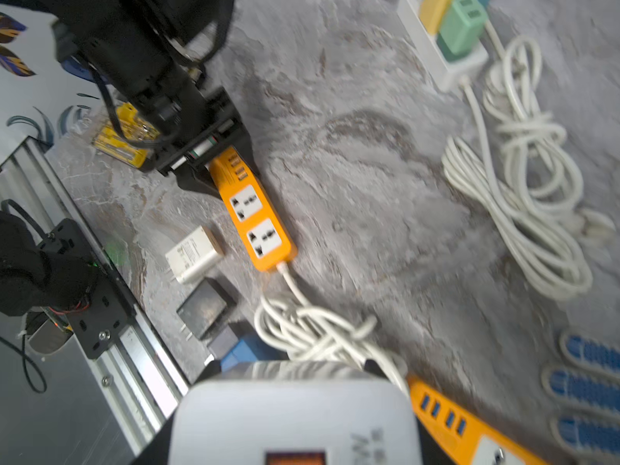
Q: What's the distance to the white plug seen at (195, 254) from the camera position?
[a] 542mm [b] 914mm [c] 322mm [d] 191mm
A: c
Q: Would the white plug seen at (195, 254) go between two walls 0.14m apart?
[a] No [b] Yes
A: b
